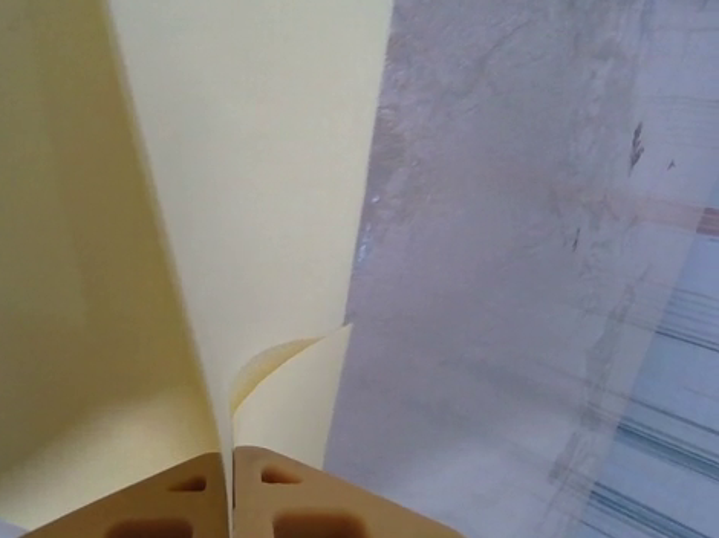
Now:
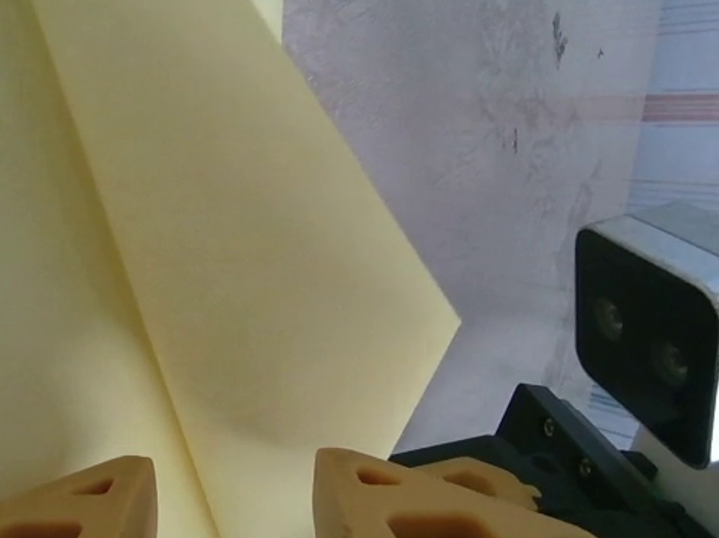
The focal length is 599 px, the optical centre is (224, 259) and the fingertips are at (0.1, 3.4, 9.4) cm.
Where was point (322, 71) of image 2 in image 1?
[424, 158]
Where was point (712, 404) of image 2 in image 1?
out of view
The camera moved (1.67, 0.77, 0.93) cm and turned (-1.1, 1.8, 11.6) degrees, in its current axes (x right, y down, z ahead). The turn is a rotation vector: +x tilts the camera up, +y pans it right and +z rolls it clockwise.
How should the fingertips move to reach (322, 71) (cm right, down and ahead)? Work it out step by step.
Same point in image 1: (424, 158)
Lens distortion: small
Corrected for the turn = (424, 158) rotated by (1.1, -1.8, -11.6) degrees = (379, 111)
Shift in x = 379 - 322 = 57 px
Pixels from centre = 379 - 224 = 155 px
Depth = (focal length × move right - pixels from centre × move ahead) / shift = (599 × 1.67 - 155 × 0.93) / 57 = (1000.33 - 144.15) / 57 = 856.18 / 57 = 15.0 cm
Right of the camera = (x - centre x) × depth / focal length = (322 - 224) × 15.0 / 599 = 2.5 cm
Down from the camera = (y - centre y) × depth / focal length = (71 - 259) × 15.0 / 599 = -4.7 cm
From the fingertips = (right, down, depth) - fingertips = (2.5, -4.7, 15.0) - (0.1, 3.4, 9.4) = (2.4, -8.1, 5.6) cm
Is that point where the fingertips would close? no
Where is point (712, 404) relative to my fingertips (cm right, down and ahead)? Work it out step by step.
Same point in image 1: out of view, so can't triangulate
Depth ≈ 11.1 cm
Right of the camera ≈ 9.2 cm
Down from the camera ≈ 2.7 cm
From the fingertips = (right, down, depth) - fingertips = (9.2, 2.7, 11.1) - (0.1, 3.4, 9.4) = (9.1, -0.7, 1.7) cm
Is that point where the fingertips would close? no
